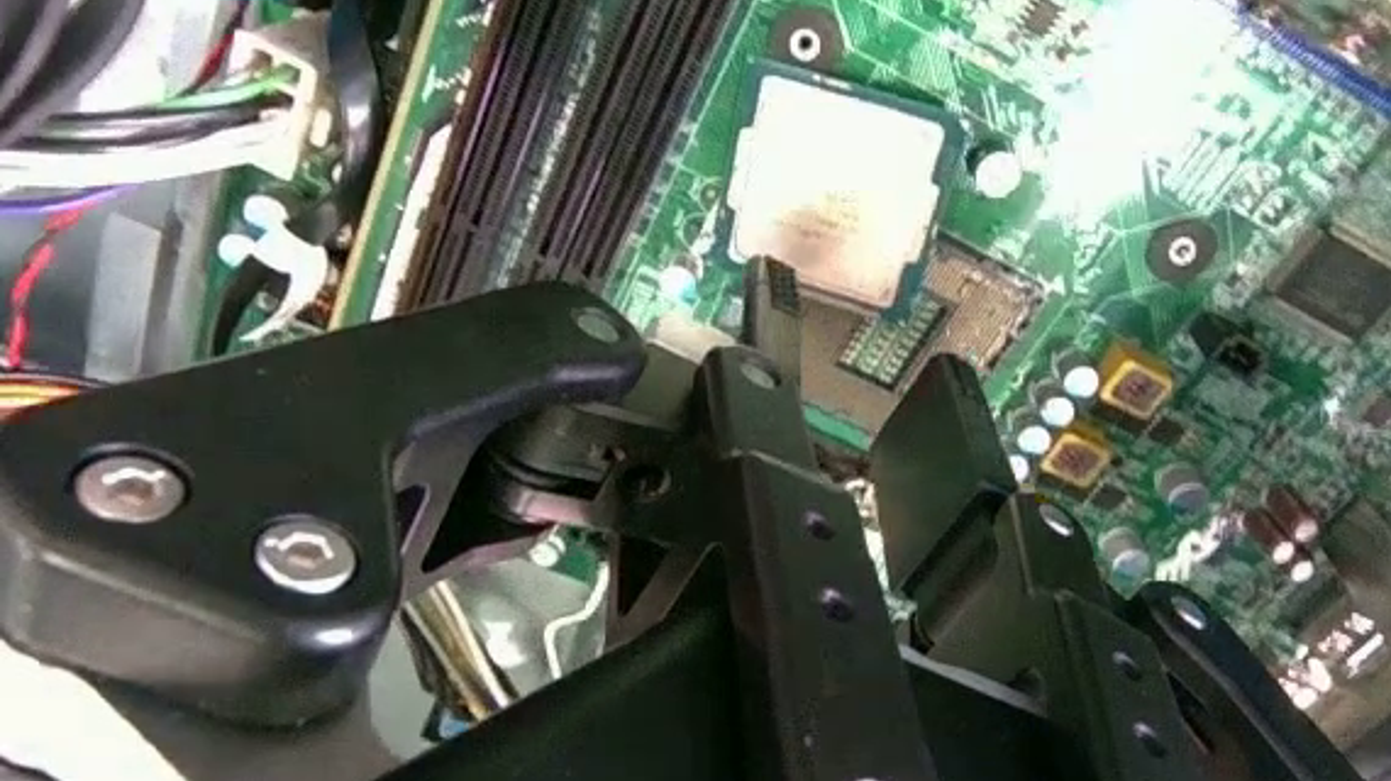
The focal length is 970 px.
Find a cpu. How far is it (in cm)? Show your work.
Location: (845, 206)
Opposite edges: (732, 158), (938, 220)
Apparent size = √((938 - 732)² + (220 - 158)²) = 215 px
True size ≈ 3.6 cm
Depth = focal length × true size / apparent size = 970 × 3.6 / 215 = 16.2 cm
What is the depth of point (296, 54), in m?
0.136
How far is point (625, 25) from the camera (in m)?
0.150
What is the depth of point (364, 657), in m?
0.066
